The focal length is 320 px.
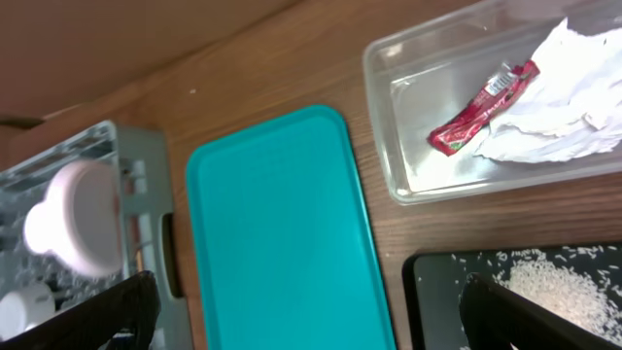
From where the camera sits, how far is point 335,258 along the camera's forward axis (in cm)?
45.6

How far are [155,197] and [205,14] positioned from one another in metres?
0.32

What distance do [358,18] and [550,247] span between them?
0.40 m

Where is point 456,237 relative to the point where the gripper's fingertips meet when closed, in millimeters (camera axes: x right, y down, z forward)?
(188, 46, 303)

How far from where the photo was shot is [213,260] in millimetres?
541

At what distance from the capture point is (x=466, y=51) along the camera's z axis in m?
0.41

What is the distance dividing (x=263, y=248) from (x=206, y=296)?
13.5 cm

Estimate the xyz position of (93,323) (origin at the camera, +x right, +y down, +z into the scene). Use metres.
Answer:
(-0.046, 0.032, 0.067)

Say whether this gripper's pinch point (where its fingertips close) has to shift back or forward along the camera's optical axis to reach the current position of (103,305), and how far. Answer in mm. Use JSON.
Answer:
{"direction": "back", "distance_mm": 24}

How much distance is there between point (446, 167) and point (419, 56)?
150 mm

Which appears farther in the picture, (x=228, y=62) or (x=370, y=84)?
(x=228, y=62)

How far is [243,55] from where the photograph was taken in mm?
558

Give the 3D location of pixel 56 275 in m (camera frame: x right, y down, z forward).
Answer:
(-0.545, 0.221, 0.677)

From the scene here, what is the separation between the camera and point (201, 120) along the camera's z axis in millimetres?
583

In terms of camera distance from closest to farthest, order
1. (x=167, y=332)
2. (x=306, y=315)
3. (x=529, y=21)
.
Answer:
(x=529, y=21) → (x=306, y=315) → (x=167, y=332)

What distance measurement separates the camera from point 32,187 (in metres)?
0.73

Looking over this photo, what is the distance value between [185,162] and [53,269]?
0.41m

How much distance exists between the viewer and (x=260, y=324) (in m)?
0.49

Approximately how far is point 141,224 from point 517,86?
57.6 centimetres

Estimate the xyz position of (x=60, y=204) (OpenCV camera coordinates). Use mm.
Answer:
(-324, 41, 409)

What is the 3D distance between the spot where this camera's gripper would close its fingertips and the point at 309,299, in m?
0.40

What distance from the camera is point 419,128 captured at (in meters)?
0.43

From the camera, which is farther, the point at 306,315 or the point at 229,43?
the point at 229,43

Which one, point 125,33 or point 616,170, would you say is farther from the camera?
point 125,33

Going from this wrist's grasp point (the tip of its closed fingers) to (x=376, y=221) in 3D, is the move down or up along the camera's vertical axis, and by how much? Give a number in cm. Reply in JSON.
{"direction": "down", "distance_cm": 3.1}

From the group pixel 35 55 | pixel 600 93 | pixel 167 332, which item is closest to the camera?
pixel 600 93

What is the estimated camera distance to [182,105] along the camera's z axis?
60.5 cm
